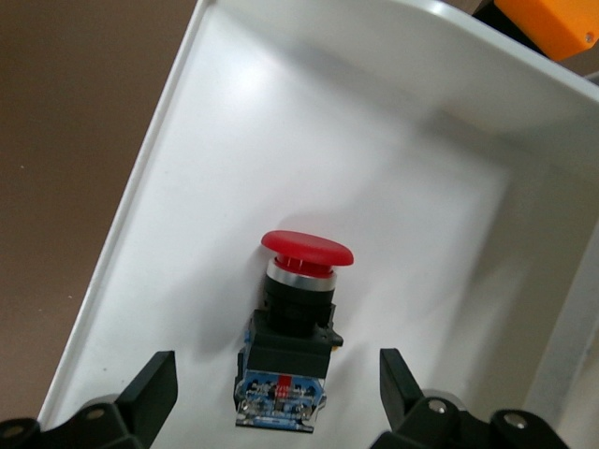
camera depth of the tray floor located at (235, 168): 15.7 centimetres
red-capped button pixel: (292, 319)
